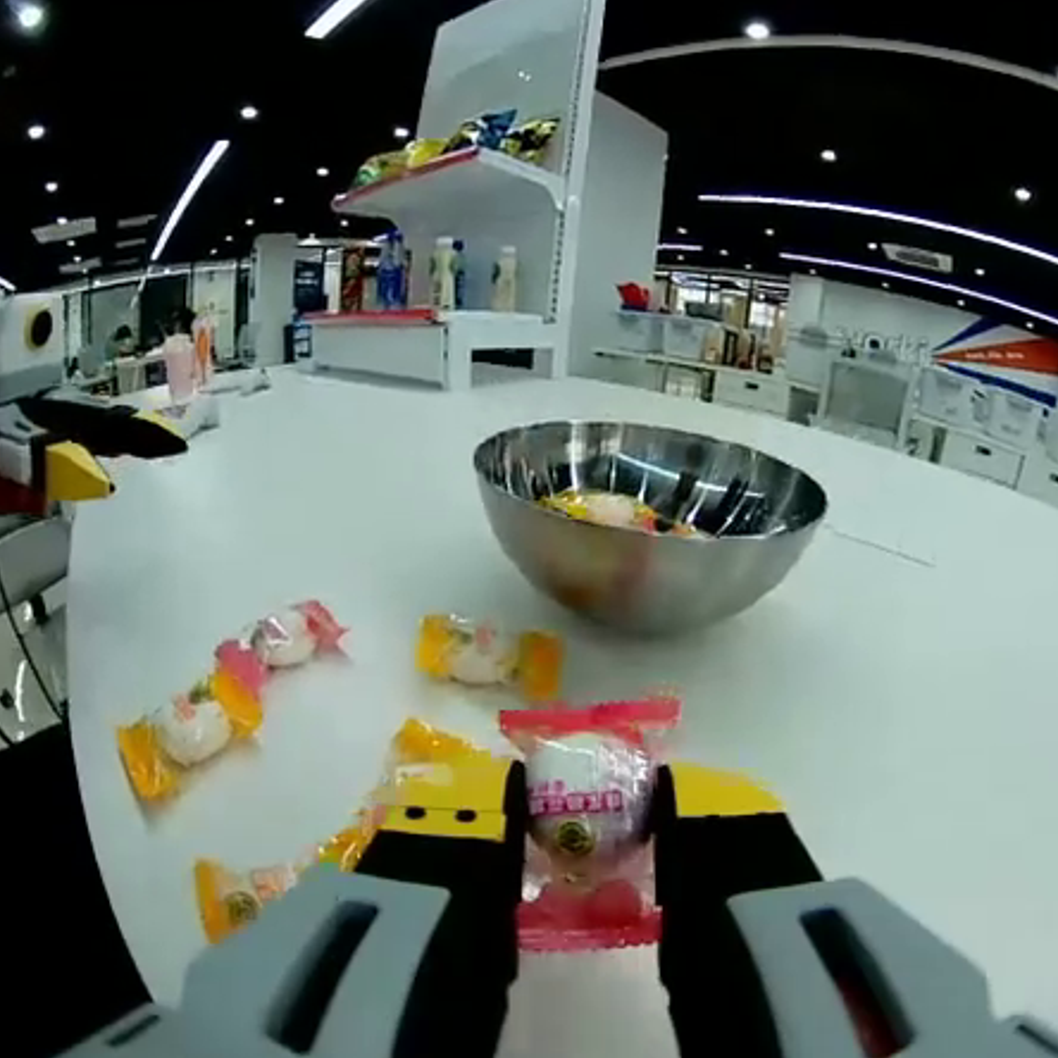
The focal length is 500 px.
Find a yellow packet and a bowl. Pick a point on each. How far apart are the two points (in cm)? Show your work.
Yellow packet: pixel (468, 651), depth ≈ 22.4 cm
Bowl: pixel (632, 580), depth ≈ 20.9 cm
Offset in the image plane ≈ 8.2 cm
Depth offset = 22.4 - 20.9 = 1.5 cm
Straight-line distance = √(offset in the image plane² + depth offset²) = √(8.2² + 1.5²) = 8.3 cm
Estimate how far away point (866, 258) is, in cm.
509.7
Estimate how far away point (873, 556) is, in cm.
40.8
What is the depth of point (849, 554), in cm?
41.1
